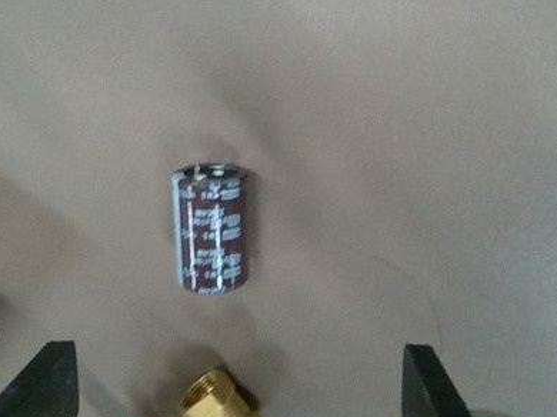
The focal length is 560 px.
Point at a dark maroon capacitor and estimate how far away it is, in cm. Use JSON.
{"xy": [207, 190], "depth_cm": 20.8}
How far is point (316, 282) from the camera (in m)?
0.241
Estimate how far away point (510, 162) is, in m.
0.216
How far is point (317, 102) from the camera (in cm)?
22.1
